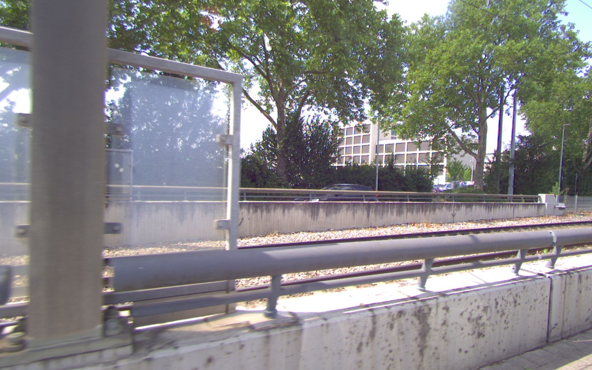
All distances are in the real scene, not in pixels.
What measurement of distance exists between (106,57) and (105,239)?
8563mm

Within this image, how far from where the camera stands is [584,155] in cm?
4338

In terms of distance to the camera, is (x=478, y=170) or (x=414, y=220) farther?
(x=478, y=170)

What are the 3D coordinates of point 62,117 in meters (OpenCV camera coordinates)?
(-0.92, -0.25, 1.43)

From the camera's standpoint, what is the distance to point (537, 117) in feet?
136

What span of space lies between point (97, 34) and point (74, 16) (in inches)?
6.8

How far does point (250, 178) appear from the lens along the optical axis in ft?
79.5

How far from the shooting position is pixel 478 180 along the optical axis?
3339 centimetres

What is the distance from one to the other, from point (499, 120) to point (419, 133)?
1030cm

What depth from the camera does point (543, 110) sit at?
40.3m

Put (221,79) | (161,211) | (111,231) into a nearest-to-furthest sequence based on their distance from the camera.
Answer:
(161,211), (221,79), (111,231)

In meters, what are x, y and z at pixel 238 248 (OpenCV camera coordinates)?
(-1.41, 1.51, 8.67)

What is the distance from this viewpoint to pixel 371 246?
880 centimetres

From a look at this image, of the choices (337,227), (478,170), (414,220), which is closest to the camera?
(337,227)

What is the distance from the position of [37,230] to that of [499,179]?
4027 cm

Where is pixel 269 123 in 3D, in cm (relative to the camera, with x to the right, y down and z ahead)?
(-183, -417, 2488)

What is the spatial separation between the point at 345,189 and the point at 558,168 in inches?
1734

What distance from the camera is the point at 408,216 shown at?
46.8ft

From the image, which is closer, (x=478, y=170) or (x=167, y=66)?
(x=167, y=66)

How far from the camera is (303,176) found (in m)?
23.6

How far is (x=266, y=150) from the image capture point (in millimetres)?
25224

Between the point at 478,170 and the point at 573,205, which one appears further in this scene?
the point at 478,170

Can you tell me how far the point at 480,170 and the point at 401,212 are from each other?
26.2 meters
